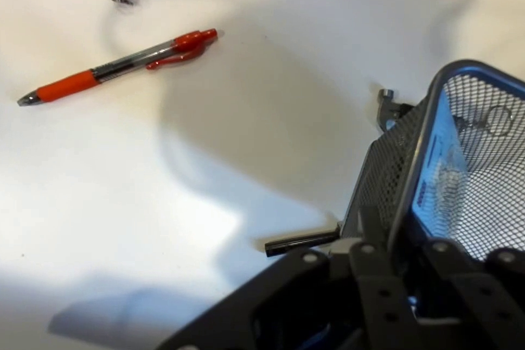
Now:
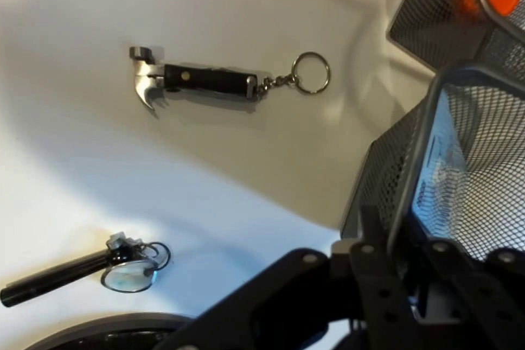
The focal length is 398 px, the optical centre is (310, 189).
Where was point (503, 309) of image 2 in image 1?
on the gripper
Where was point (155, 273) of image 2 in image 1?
hidden
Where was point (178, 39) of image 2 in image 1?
[408, 86]
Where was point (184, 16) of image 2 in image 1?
[415, 70]
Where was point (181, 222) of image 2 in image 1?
hidden
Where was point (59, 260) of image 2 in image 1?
[299, 231]
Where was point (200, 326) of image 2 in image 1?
on the gripper
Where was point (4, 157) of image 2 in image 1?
[284, 152]
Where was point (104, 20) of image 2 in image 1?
[364, 68]
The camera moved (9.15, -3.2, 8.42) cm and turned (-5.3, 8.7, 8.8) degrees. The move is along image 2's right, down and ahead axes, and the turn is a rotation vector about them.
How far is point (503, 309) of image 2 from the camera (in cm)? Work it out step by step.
In image 1: it moves with the camera, so can't triangulate
Depth by eye ≈ 9.1 cm
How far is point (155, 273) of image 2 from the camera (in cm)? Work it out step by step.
In image 1: hidden, so can't triangulate
Depth by eye ≈ 24.4 cm
